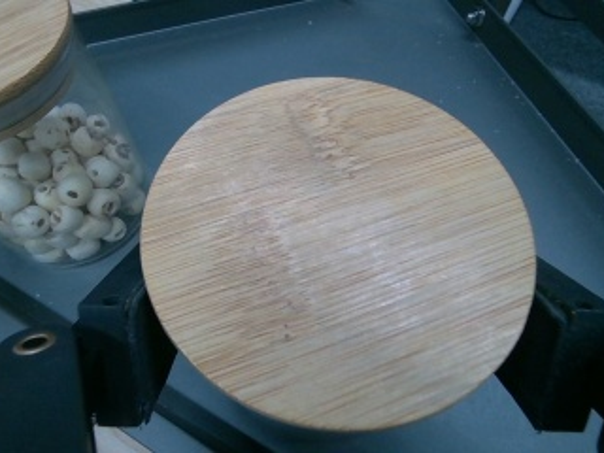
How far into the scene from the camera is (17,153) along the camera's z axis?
112 millimetres

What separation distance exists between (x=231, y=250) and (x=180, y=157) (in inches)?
0.74

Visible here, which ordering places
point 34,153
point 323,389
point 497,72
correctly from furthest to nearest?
point 497,72
point 34,153
point 323,389

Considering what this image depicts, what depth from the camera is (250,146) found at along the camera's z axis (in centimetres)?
6.7

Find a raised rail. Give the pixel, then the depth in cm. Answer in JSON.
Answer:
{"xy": [586, 121], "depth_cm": 18.8}

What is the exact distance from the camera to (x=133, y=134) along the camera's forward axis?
0.197 m

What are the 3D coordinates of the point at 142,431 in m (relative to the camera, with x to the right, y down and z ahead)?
(-0.047, 0.060, 0.119)

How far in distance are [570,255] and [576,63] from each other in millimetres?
1552

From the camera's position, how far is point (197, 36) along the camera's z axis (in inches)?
9.15

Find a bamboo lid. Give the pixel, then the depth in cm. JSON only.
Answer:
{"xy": [342, 246], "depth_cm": 6.0}

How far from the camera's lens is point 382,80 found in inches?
8.76

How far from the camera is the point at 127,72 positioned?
217 millimetres

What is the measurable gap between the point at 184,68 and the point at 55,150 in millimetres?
119

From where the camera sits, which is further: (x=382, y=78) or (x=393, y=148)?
(x=382, y=78)

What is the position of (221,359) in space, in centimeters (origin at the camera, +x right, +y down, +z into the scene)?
(-1.0, 1.7, 5.2)

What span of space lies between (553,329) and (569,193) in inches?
5.74

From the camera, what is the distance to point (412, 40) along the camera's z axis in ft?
0.782

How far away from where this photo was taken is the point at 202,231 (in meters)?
0.061

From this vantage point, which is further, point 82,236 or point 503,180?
point 82,236
